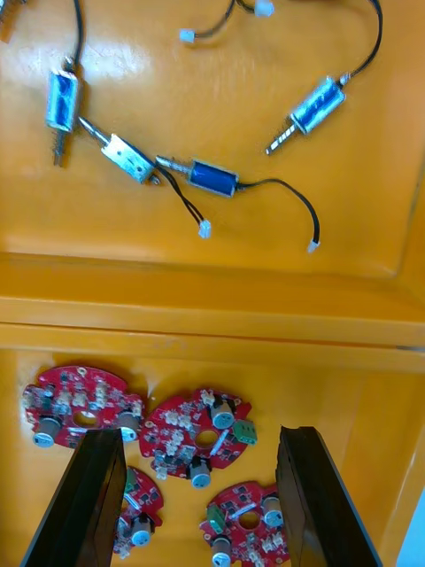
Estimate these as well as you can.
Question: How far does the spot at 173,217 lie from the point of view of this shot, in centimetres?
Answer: 23.3cm

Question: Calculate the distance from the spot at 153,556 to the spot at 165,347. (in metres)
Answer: 0.268m

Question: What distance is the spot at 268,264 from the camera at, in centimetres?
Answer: 24.4cm

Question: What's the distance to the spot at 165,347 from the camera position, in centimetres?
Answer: 19.0cm

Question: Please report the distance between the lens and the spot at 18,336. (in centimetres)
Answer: 18.5cm

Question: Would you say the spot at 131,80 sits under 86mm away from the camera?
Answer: no

